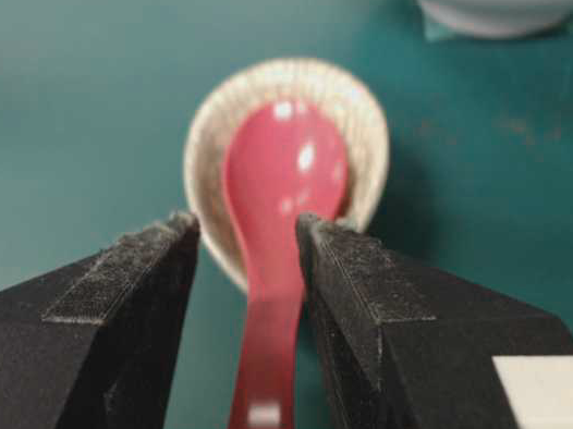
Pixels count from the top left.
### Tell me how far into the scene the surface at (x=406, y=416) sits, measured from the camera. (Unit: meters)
About 0.079 meters from the camera.

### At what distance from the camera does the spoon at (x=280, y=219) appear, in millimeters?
About 217 millimeters from the camera.

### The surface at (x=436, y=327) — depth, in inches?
The camera is 3.3 inches from the surface at (x=436, y=327).

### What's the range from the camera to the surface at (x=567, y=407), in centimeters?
Its depth is about 7.7 centimeters.

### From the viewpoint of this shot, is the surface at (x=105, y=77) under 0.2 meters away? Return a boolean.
False

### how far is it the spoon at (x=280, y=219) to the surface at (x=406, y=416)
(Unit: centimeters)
They're about 14.0 centimeters apart.

